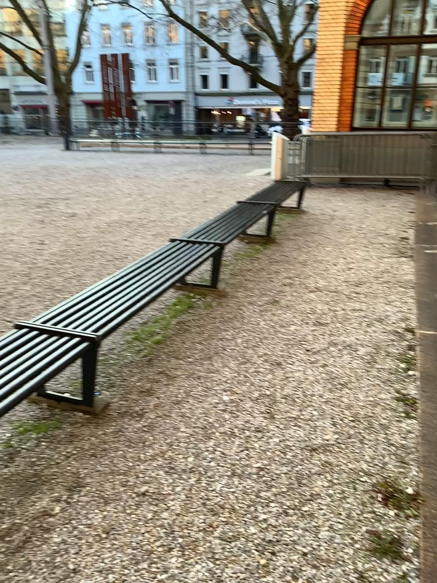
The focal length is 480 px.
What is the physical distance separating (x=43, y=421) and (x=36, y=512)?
2.20 ft

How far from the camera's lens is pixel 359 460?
234 cm

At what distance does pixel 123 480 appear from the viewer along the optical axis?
7.23 feet

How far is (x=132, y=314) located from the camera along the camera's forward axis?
4.01 meters

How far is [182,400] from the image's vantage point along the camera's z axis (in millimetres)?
2822

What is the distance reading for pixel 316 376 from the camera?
3072 mm

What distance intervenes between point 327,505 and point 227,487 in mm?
439

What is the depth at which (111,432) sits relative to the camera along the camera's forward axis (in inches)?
100

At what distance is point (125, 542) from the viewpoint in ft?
6.19

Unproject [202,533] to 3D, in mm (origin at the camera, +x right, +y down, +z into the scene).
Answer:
(-60, 986, 1921)

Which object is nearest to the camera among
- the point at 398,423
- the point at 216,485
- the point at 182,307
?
the point at 216,485

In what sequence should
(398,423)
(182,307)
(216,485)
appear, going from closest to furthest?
(216,485), (398,423), (182,307)

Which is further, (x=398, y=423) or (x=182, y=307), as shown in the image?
(x=182, y=307)

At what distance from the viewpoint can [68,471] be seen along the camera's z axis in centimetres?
227

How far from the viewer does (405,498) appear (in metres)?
2.09

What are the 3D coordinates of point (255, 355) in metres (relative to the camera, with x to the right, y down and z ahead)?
(0.26, 0.48, 3.33)

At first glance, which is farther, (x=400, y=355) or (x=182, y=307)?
(x=182, y=307)

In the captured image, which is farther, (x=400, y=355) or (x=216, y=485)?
(x=400, y=355)

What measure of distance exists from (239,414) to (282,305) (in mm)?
1645

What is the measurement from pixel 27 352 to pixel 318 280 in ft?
10.1

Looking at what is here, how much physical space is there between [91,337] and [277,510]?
1.32 m

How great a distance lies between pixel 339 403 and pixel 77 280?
2888 millimetres

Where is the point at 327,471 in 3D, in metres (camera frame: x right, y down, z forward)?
(0.52, 0.87, 2.26)
